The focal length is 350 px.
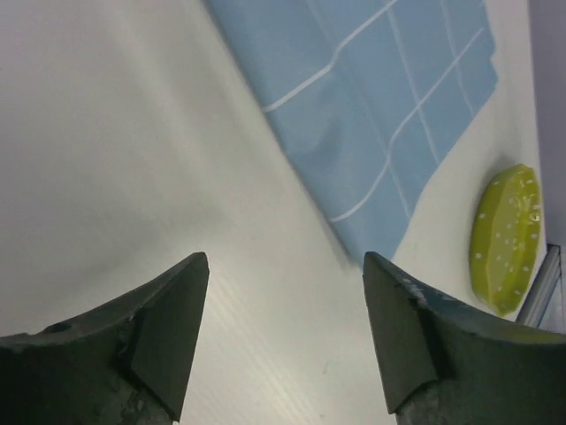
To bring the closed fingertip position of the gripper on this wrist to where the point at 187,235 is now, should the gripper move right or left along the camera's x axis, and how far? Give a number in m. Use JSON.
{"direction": "left", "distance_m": 0.048}

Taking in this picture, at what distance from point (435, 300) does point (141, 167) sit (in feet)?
0.423

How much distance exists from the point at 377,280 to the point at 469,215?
315 millimetres

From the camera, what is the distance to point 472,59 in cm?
35.2

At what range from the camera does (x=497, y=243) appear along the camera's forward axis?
16.79 inches

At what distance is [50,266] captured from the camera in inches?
5.30

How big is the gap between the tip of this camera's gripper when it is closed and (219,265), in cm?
4.9

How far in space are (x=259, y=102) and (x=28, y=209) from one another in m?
0.116

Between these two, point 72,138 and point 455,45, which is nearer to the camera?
point 72,138

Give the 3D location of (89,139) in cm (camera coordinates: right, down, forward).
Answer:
(-8.1, -2.9, 13.9)

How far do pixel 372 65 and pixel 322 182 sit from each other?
101 mm

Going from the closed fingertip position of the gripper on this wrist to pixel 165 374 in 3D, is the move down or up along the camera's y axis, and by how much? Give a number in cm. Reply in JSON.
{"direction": "down", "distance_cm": 2.6}

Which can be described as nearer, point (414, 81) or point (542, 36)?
point (414, 81)

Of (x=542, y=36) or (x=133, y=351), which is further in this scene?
(x=542, y=36)

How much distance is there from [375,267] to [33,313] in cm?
13.2

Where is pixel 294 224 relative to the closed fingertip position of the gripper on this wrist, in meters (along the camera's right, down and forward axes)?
(0.006, -0.011, 0.065)

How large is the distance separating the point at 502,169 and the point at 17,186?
49.0 centimetres

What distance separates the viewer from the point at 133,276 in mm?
155

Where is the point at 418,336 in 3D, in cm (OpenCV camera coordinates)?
(3.1, 3.0, 8.3)

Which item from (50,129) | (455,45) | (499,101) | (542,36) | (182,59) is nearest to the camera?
(50,129)

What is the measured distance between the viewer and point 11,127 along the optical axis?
123mm

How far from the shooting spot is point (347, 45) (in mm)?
228

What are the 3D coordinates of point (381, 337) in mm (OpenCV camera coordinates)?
(32, 43, 116)

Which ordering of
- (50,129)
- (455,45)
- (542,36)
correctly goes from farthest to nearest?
(542,36), (455,45), (50,129)

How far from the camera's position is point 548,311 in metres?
0.654

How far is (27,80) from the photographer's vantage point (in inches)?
4.91

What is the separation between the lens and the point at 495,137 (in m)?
0.414
